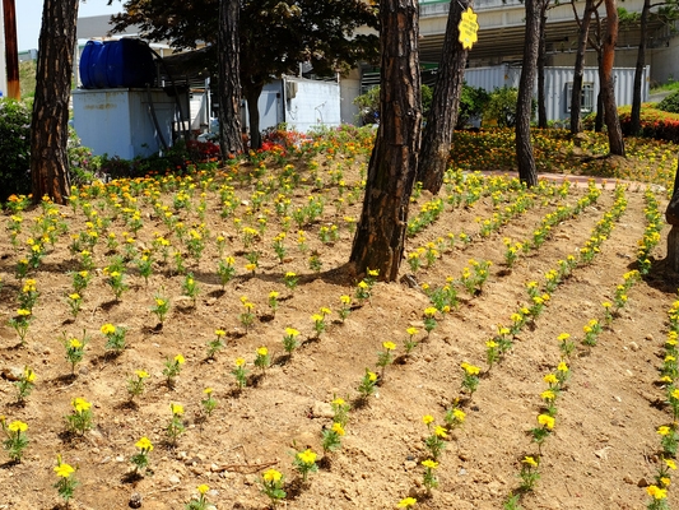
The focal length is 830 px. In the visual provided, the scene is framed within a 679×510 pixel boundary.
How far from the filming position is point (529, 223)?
29.7 feet

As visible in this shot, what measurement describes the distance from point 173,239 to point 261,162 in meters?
3.93

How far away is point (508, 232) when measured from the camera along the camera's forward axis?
333 inches

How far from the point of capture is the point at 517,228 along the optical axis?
8.73m

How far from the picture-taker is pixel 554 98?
32.5 metres

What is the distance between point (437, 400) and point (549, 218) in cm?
505

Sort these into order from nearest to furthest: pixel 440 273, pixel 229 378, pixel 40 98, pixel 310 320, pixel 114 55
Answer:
pixel 229 378, pixel 310 320, pixel 440 273, pixel 40 98, pixel 114 55

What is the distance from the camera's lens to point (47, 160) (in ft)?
26.3

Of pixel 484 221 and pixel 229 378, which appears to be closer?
pixel 229 378

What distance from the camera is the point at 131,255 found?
6.01 metres

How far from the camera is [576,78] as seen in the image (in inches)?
841

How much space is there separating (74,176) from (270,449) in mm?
6657

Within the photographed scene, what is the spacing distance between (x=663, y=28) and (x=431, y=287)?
1737 inches

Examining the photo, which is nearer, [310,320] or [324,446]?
[324,446]

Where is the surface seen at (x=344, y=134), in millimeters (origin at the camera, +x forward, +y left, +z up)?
(14437, -89, 2097)

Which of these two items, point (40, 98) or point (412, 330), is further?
point (40, 98)

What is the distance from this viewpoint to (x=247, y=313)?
4.98 meters

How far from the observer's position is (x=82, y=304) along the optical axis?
16.5 feet

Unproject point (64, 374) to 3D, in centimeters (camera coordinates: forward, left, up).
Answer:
(419, 138, -60)

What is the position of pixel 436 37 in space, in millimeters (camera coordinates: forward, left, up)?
(45972, -5377, 12062)

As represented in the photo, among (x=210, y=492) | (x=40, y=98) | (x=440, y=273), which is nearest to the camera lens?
(x=210, y=492)

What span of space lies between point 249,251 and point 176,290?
1171 millimetres

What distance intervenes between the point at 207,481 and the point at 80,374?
1.10 metres
